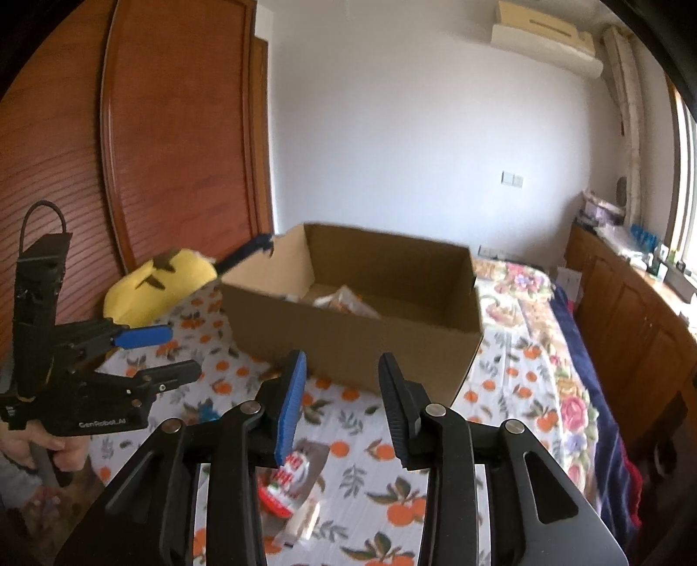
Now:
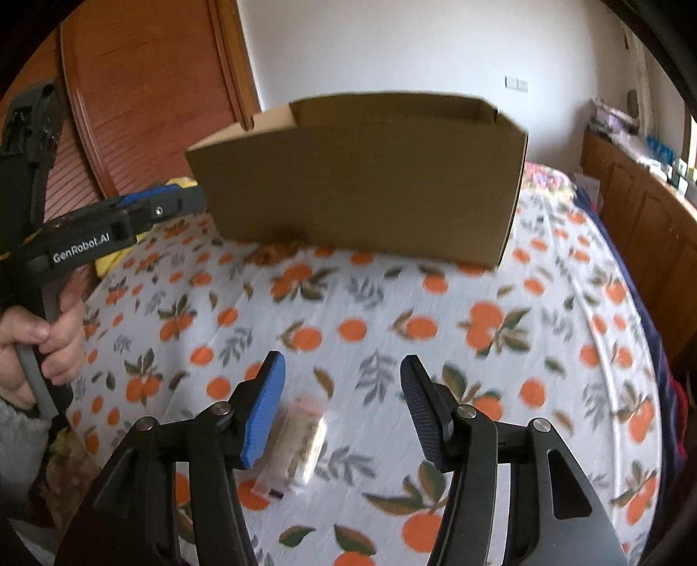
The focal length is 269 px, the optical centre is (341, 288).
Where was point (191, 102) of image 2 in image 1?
[210, 170]
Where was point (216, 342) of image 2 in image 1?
hidden
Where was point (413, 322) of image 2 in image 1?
[380, 447]
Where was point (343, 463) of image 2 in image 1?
[329, 530]
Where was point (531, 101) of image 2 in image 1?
[523, 195]
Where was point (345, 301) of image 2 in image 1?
[336, 427]
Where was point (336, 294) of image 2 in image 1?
[330, 421]
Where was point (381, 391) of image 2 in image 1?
[355, 490]
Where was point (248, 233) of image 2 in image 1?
[262, 354]
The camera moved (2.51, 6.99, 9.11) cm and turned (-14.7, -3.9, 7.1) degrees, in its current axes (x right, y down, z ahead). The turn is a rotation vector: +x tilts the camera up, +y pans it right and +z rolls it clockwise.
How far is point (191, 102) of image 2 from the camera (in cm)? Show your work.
Same point in image 1: (210, 170)
Lens distortion: too large to triangulate
Depth ≈ 70.8 cm
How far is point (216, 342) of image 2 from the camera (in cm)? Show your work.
Same point in image 1: hidden, so can't triangulate
Depth ≈ 19.5 cm
